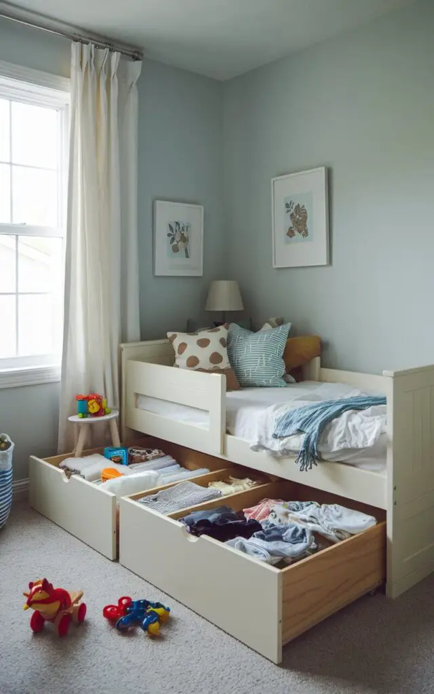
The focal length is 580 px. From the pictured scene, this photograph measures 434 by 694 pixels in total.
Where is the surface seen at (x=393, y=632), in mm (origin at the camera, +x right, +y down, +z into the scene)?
(564, 913, 1861)

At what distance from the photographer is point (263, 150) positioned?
3615 millimetres

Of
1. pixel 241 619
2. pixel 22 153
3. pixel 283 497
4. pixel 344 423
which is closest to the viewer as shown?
pixel 241 619

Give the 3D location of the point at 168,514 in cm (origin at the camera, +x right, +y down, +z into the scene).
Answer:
(-18, 62, 215)

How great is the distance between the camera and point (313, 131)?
3.32m

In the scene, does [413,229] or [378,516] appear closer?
[378,516]

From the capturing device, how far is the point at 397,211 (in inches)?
115

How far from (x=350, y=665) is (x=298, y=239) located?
7.61 ft

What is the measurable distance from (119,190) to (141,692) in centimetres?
246

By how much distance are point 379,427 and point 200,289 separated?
1992mm

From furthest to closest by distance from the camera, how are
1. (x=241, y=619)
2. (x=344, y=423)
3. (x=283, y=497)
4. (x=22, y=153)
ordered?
(x=22, y=153), (x=283, y=497), (x=344, y=423), (x=241, y=619)

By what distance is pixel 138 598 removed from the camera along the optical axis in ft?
6.72

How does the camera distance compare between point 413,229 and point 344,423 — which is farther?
point 413,229

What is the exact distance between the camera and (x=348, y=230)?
3176 mm

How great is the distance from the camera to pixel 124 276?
334 centimetres

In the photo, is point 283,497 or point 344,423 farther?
point 283,497

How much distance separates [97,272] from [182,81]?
140 centimetres

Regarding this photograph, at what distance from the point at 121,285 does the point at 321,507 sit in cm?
176

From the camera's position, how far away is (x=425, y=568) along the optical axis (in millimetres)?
2225

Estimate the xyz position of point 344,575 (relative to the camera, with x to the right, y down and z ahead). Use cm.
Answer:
(42, 75, 191)

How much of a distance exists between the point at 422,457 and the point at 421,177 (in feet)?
4.61

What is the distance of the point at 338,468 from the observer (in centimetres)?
217

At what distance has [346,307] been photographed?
3229 millimetres
